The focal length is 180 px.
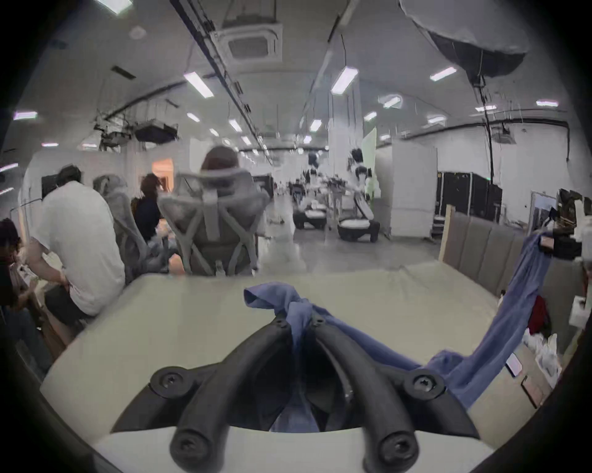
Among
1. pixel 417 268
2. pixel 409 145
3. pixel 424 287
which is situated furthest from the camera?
pixel 409 145

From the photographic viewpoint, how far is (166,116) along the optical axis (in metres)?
4.255

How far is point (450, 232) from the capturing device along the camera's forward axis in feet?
2.816

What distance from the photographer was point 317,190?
11.436ft

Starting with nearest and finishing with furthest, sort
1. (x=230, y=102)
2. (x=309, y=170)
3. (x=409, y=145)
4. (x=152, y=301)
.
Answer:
(x=152, y=301) → (x=409, y=145) → (x=309, y=170) → (x=230, y=102)

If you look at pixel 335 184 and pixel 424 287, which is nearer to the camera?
pixel 424 287

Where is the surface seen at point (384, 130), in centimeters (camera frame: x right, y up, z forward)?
(350.3, 427.5, 566.1)

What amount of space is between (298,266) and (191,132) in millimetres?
7073

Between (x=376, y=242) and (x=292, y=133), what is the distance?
6.288 metres

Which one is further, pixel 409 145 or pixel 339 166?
pixel 339 166

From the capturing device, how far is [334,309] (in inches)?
24.84

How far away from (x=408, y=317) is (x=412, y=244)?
8.933 feet

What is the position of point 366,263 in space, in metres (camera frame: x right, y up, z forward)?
(0.869, -0.327, 2.068)

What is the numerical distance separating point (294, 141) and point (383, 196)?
541.7cm

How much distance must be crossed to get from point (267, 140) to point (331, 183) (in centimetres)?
538.8

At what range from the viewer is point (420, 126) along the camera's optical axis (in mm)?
5326

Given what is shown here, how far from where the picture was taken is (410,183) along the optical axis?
8.408ft

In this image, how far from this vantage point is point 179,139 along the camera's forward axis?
195.10 inches

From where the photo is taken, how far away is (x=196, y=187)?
618 millimetres

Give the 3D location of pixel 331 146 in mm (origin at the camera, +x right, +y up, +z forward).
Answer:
(1134, 2989, 5211)

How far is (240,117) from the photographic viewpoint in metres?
5.716

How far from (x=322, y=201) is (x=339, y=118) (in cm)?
340.2
